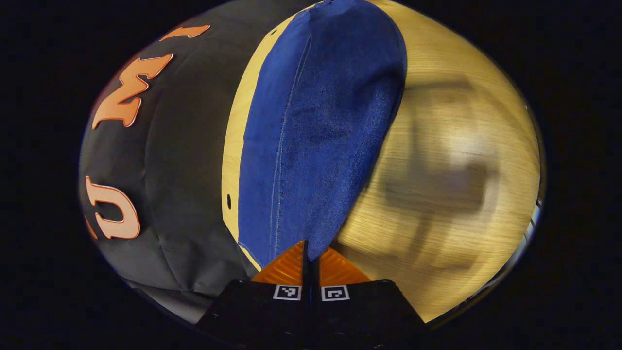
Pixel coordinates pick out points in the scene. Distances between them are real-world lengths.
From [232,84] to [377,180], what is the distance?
792mm

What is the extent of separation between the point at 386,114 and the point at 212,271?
880 mm

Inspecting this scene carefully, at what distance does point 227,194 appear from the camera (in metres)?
0.555

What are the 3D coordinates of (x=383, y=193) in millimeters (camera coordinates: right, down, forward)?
(63, 15, 122)

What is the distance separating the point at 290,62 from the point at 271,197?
0.299 meters

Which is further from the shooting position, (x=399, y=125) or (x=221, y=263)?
(x=221, y=263)

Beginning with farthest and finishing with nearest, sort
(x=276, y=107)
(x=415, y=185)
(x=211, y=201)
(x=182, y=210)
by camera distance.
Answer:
(x=211, y=201), (x=182, y=210), (x=276, y=107), (x=415, y=185)

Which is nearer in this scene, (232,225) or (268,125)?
(268,125)

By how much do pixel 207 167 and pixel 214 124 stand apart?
221 millimetres

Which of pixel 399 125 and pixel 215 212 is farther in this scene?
pixel 215 212

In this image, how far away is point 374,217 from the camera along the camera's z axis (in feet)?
0.416

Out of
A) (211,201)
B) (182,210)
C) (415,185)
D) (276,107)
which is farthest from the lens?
(211,201)

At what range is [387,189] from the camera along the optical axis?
0.392ft

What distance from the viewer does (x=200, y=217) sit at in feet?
1.853

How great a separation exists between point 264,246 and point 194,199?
0.481m

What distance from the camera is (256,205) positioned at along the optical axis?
0.306m

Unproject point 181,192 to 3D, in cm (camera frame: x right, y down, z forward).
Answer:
(-53.6, 7.1, 48.3)

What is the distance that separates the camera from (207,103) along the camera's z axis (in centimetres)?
48.9

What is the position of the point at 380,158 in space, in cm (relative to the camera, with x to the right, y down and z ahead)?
(6.1, -1.9, 12.4)

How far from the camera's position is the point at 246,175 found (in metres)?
0.351

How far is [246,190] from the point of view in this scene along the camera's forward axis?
35.3 cm

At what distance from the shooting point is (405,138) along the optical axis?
106 millimetres

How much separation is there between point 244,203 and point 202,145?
40.5 centimetres
